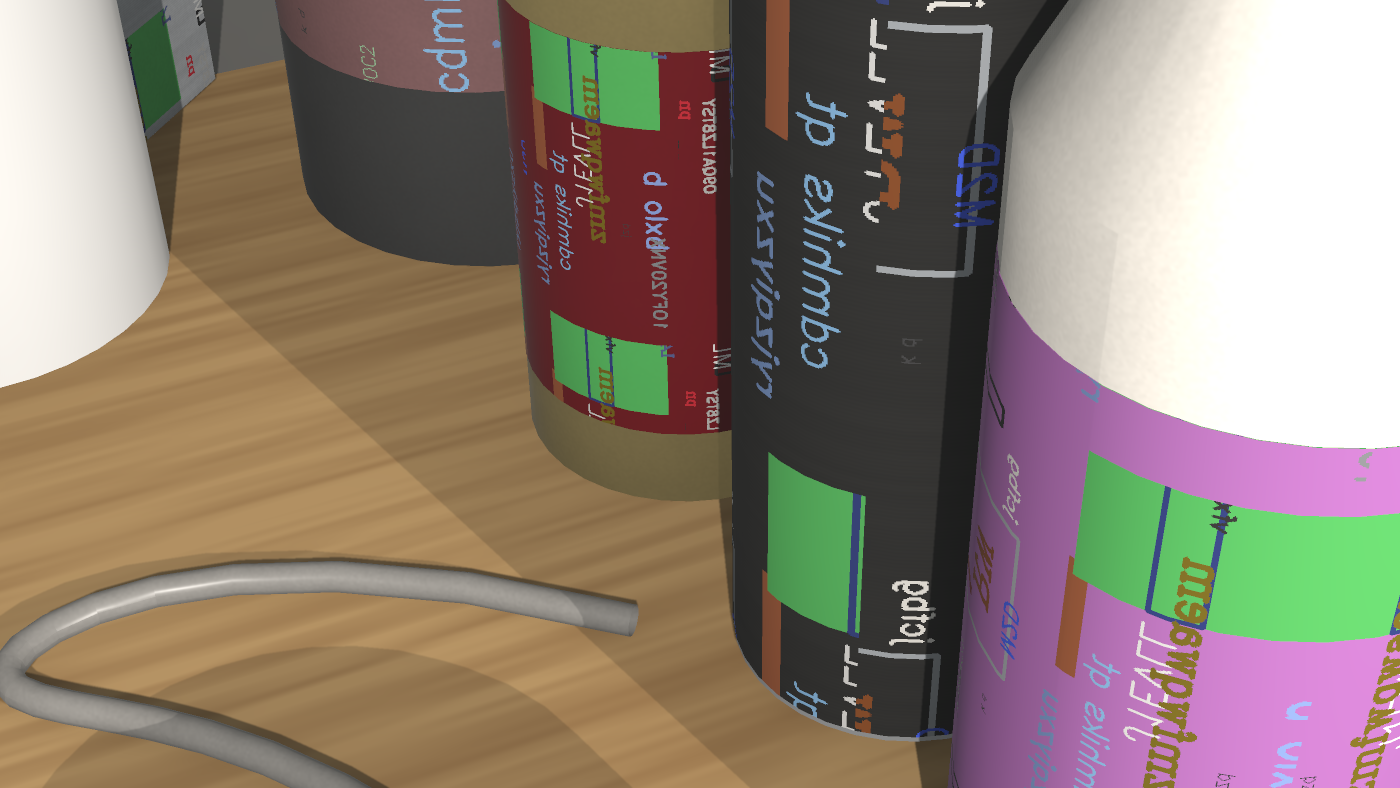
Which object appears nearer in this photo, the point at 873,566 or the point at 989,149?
the point at 989,149

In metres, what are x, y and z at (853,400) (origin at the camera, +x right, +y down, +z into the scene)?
(0.020, 0.001, 0.267)

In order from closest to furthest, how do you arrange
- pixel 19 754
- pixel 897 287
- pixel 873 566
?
pixel 897 287, pixel 873 566, pixel 19 754

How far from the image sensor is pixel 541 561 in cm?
34.2

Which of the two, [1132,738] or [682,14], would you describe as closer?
[1132,738]

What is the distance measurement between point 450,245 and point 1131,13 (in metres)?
0.236

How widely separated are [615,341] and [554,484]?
0.116 feet

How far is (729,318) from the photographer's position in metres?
0.331

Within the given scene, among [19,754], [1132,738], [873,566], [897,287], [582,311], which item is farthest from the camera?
[582,311]

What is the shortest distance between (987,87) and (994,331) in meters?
0.032

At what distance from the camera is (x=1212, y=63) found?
185mm

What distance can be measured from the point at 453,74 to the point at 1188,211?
22.3 cm

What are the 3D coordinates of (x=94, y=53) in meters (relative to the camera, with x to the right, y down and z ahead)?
(-0.110, -0.062, 0.369)

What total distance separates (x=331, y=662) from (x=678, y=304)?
8.0 cm

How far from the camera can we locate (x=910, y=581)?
284 mm

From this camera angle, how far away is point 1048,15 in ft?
0.762

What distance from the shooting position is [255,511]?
35.4cm

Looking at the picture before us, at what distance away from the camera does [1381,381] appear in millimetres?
189

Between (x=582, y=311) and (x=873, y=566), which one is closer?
(x=873, y=566)

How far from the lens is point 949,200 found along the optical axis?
0.245 metres

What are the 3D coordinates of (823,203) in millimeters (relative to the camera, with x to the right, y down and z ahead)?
(15, -24, 251)

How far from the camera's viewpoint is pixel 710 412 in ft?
1.123

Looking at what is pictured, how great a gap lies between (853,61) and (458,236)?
0.603 ft
